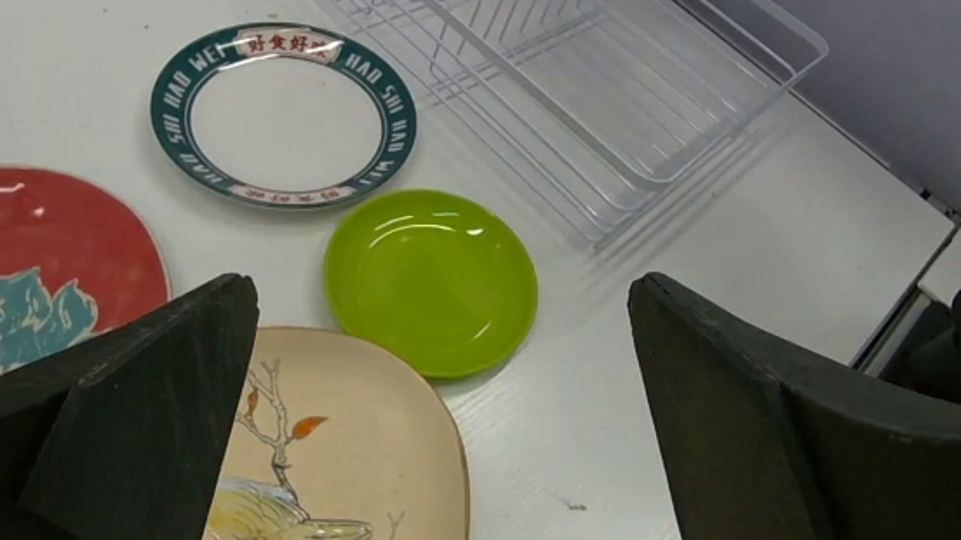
The off-center distance of the red plate @ [30, 262] from the gripper centerline is 10.4 in left.
The off-center distance of the bird plate @ [338, 511] from the gripper centerline is 2.6 in left.
The off-center distance of the green plate @ [432, 279] from the gripper centerline is 0.8 in left.
The off-center distance of the teal-rimmed plate @ [277, 114] from the gripper centerline is 5.8 in left.
The camera sees the bird plate @ [338, 511] at a depth of 14.7 in.
